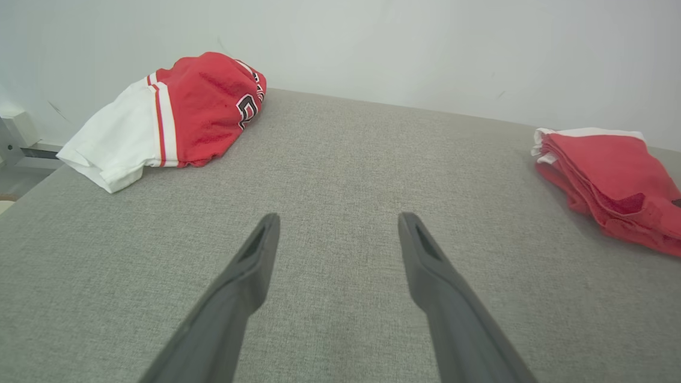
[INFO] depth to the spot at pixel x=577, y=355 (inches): 7
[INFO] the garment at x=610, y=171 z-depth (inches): 11
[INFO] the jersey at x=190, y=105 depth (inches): 11
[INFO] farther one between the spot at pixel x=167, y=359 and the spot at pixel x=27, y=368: spot at pixel x=27, y=368
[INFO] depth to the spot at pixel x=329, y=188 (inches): 11
